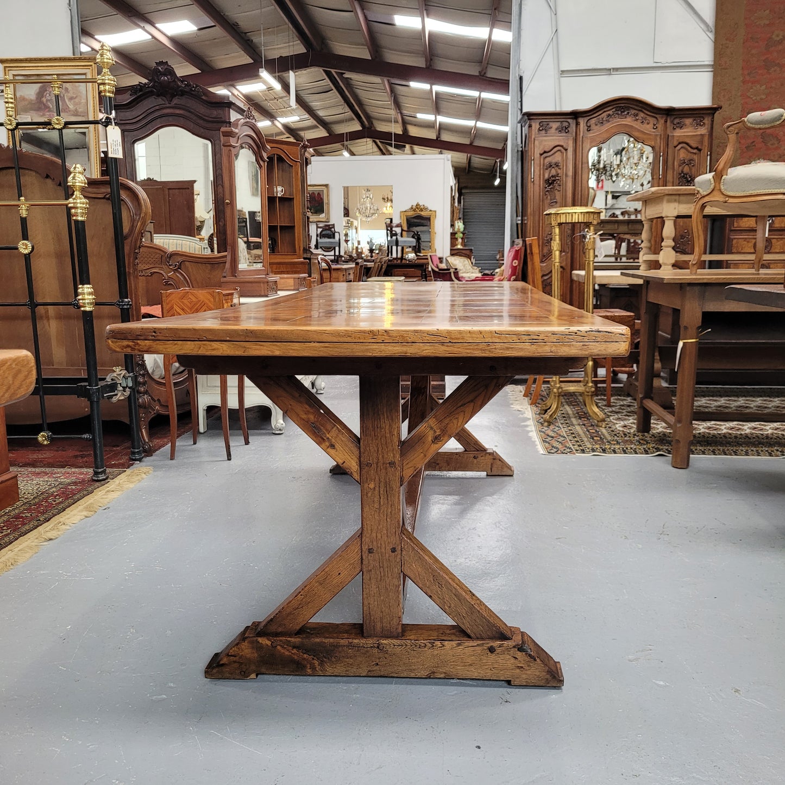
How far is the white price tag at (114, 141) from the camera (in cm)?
304.5
